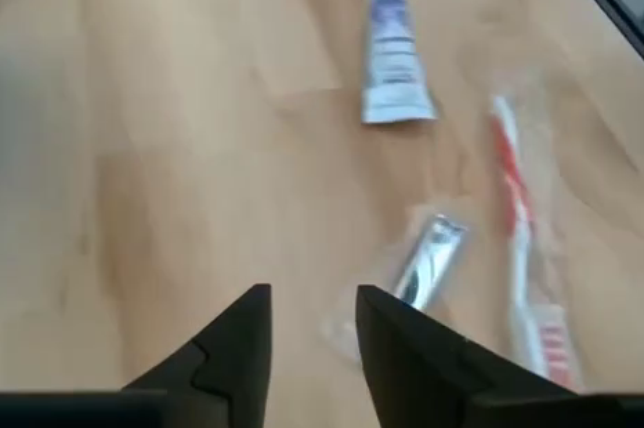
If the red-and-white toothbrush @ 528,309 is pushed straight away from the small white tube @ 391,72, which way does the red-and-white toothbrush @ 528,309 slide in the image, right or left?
Right.

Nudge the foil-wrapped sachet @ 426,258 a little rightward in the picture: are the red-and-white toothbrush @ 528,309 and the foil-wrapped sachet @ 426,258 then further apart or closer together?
Closer together.

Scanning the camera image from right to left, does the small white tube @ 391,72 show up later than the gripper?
No.

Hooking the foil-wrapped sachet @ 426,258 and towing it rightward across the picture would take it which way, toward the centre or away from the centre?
Away from the centre.

